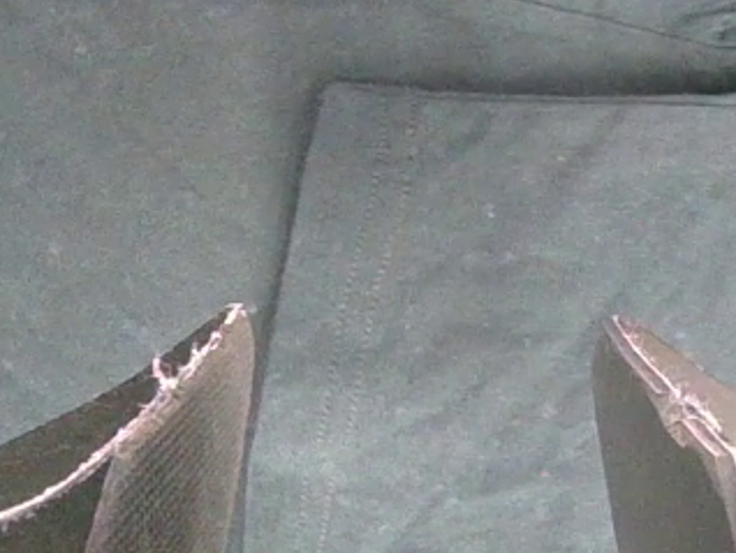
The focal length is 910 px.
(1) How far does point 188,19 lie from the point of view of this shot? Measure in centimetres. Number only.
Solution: 18.6
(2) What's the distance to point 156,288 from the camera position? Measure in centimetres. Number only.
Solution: 20.7
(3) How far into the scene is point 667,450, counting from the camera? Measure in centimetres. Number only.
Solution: 10.4
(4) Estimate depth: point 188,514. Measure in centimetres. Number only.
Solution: 11.3
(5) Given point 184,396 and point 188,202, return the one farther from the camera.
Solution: point 188,202
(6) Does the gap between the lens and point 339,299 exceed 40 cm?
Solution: No
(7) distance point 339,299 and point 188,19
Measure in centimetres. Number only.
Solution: 7.0
